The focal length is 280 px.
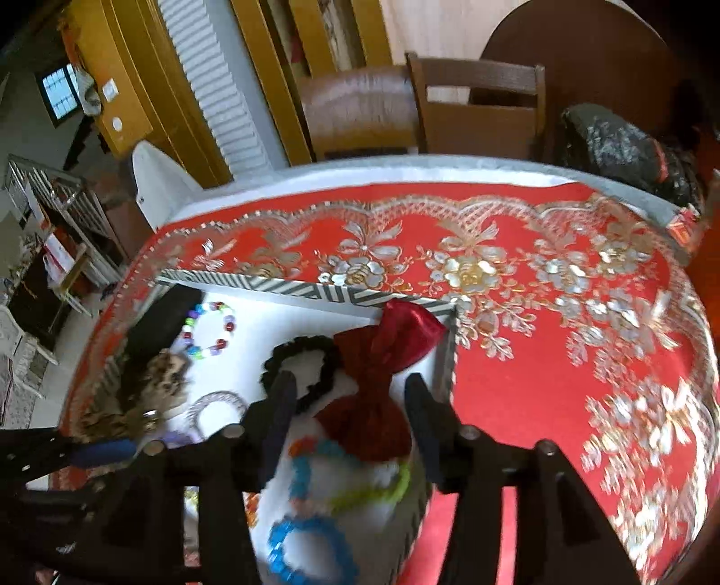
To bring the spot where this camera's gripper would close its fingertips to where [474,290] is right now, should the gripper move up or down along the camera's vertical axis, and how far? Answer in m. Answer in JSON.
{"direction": "up", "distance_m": 0.052}

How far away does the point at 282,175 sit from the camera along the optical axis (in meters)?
0.441

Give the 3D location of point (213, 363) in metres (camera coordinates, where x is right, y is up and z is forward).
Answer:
(-0.126, -0.052, 0.233)

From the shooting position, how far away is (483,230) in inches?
10.49

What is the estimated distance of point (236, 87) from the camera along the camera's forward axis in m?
0.665

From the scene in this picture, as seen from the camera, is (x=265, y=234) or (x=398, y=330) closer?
(x=398, y=330)

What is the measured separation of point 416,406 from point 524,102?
0.890 metres

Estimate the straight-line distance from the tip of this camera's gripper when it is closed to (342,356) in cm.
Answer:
7.2

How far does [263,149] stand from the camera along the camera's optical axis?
0.887 meters

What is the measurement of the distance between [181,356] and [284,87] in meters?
0.873

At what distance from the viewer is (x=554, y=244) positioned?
236 mm

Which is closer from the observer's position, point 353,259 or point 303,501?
point 303,501

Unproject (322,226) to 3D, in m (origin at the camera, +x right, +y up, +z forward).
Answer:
(-0.030, 0.098, 0.321)

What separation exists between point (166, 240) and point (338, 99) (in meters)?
0.631

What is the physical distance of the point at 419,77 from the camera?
1.627ft

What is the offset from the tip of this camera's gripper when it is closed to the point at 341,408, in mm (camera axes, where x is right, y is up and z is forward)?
(-5, -29, 41)

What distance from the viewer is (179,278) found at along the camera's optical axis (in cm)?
29.1

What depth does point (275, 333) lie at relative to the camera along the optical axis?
0.780 feet

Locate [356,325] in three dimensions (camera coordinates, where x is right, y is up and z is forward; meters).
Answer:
(0.007, -0.015, 0.225)

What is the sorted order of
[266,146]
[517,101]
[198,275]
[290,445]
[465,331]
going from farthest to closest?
[266,146] → [517,101] → [198,275] → [465,331] → [290,445]

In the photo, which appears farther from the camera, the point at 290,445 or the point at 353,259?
the point at 353,259

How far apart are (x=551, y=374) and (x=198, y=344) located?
1.051ft

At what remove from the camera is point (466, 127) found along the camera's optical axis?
22.43 inches

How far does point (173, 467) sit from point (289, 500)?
12.6 cm

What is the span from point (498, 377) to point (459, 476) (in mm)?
139

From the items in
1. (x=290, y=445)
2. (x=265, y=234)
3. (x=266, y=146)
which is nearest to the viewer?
(x=290, y=445)

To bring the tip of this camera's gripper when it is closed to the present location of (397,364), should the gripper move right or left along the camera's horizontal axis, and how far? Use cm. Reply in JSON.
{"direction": "right", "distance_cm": 3.1}
